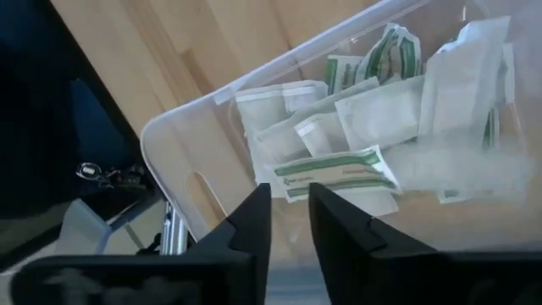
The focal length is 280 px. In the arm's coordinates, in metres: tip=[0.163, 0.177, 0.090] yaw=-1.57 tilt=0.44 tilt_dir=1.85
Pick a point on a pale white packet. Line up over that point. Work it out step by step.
Pale white packet: at (320, 132)
Where the gripper would land: (339, 128)
Gap right in the image ≈ -0.013 m
Gap up in the image ≈ -0.007 m
Image right, in the arm's axes = (cos(yaw), sin(yaw)) = (cos(-1.57), sin(-1.57)) = (0.001, -1.000)
Image up, in the arm's axes = (-sin(yaw), cos(yaw)) = (1.000, 0.001)
Move = gap right × image right + gap up × image up = -0.013 × (0.001, -1.000) + (-0.007) × (1.000, 0.001) = (-0.007, 0.013) m
New position = tip + move = (0.163, 0.177) + (-0.007, 0.013) = (0.156, 0.190) m
Distance to move = √((-0.007)² + 0.013²) = 0.015 m
Lined up before the move (within 0.02 m)? 0.015 < 0.02, so yes
